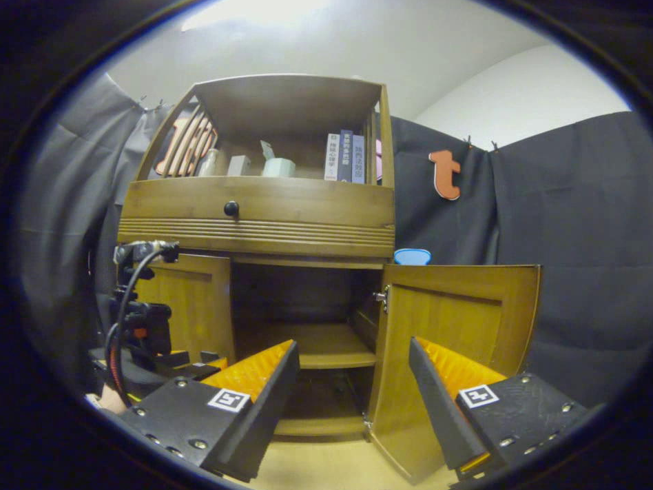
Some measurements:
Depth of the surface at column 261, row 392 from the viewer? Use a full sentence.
The camera is 0.078 meters from the surface at column 261, row 392.
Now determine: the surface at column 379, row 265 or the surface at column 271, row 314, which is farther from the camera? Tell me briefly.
That's the surface at column 271, row 314.
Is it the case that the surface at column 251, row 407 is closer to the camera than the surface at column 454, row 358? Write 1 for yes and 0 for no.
1
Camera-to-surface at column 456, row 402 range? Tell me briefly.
The depth is 0.057 meters.
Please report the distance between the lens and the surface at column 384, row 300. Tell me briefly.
It's about 0.338 meters away.
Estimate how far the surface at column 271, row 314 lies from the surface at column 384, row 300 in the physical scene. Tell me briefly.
About 0.512 meters apart.
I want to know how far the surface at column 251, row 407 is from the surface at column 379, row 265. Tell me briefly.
Looks like 0.327 meters.
